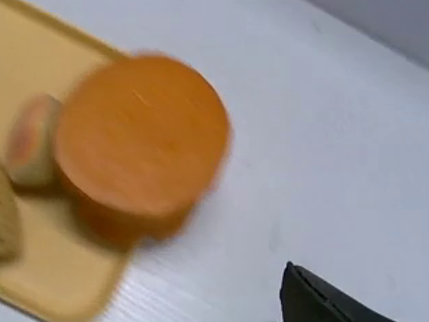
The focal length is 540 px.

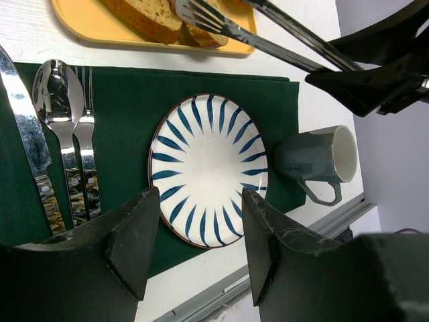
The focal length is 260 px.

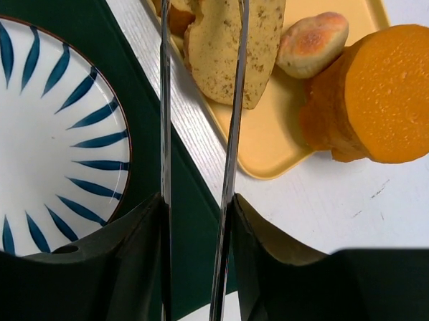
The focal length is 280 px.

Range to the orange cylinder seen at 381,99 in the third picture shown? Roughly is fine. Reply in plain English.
Depth: 9 inches.
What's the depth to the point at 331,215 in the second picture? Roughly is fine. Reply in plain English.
24 inches.
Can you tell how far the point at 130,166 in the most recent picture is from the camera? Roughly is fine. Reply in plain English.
Maybe 9 inches.
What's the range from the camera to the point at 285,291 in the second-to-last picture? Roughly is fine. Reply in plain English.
Around 3 inches.
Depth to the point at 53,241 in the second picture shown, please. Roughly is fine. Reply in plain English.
3 inches or so.
